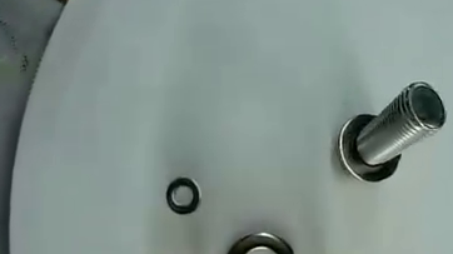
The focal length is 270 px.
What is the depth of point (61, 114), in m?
0.149
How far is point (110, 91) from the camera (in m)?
0.151
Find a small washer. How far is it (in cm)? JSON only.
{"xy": [182, 184], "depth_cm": 13.3}
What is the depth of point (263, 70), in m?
0.149
